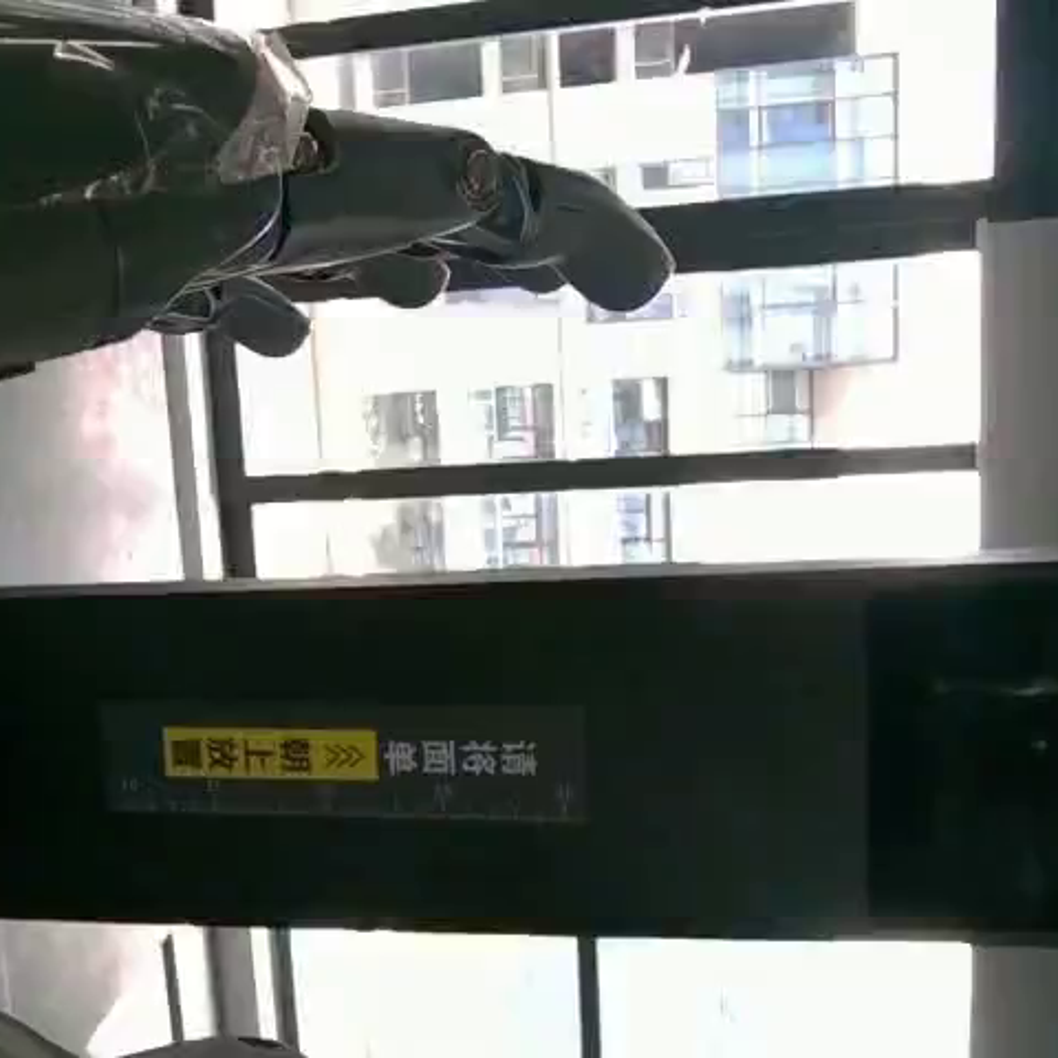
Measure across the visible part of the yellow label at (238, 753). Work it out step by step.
Actual size ≈ 9.0 cm
Opposite edges: (163, 752), (375, 756)
Size in the image = √((375 - 163)² + (756 - 752)²) = 212 px
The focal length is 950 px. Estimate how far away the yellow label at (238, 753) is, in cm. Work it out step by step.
Distance from the camera = focal length · actual size / size in the image = 950 · 9.0 / 212 = 40.3 cm
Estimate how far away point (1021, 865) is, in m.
0.340
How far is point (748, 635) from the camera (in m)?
0.348
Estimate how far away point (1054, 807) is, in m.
0.336
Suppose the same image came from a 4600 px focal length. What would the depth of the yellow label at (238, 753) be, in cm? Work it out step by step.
Distance from the camera = focal length · actual size / size in the image = 4600 · 9.0 / 212 = 195.3 cm
